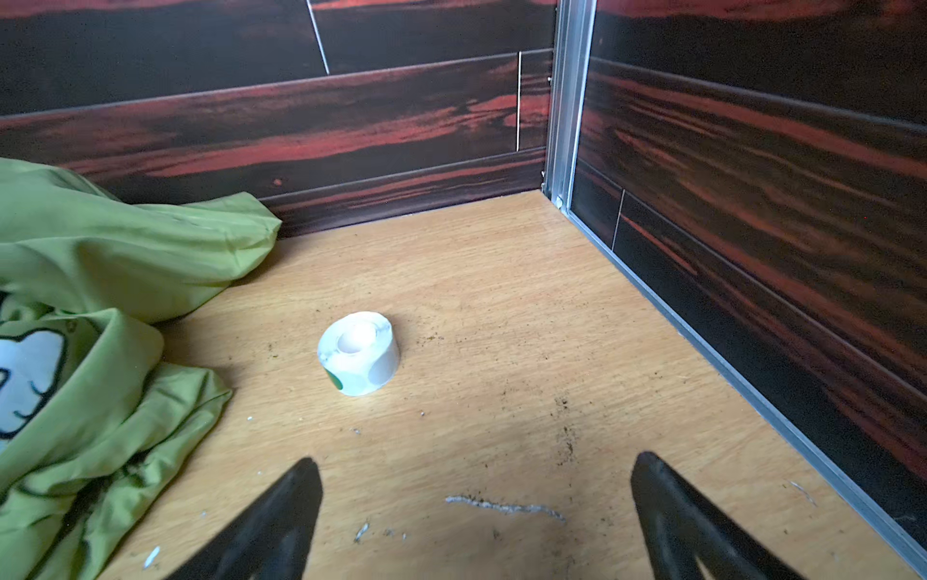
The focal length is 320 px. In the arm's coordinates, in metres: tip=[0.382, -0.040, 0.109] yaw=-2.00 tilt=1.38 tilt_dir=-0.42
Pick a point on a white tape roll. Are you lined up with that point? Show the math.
White tape roll: pixel (358, 351)
Going straight down, the gripper lands at: (483, 576)
Error right in the picture ≈ -0.082 m
Error up in the picture ≈ 0.112 m
Picture right, in the arm's axes = (cos(yaw), sin(yaw)) = (cos(-2.00), sin(-2.00)) = (-0.416, -0.909)
Picture up, in the arm's axes = (-sin(yaw), cos(yaw)) = (0.909, -0.416)
Move = error right × picture right + error up × picture up = -0.082 × (-0.416, -0.909) + 0.112 × (0.909, -0.416) = (0.136, 0.028) m
New position = tip + move = (0.382, -0.040) + (0.136, 0.028) = (0.518, -0.012) m
Length of the move = √(0.136² + 0.028²) = 0.139 m
Lined up (within 0.02 m)? 0.139 ≥ 0.02, so no
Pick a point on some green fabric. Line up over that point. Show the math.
Green fabric: pixel (107, 267)
Going straight down, the gripper lands at: (483, 576)
Error right in the picture ≈ -0.278 m
Error up in the picture ≈ 0.163 m
Picture right, in the arm's axes = (cos(yaw), sin(yaw)) = (cos(-2.00), sin(-2.00)) = (-0.416, -0.909)
Picture up, in the arm's axes = (-sin(yaw), cos(yaw)) = (0.909, -0.416)
Move = error right × picture right + error up × picture up = -0.278 × (-0.416, -0.909) + 0.163 × (0.909, -0.416) = (0.264, 0.185) m
New position = tip + move = (0.382, -0.040) + (0.264, 0.185) = (0.646, 0.145) m
Length of the move = √(0.264² + 0.185²) = 0.322 m
Lined up before the move (within 0.02 m)? 0.322 ≥ 0.02, so no
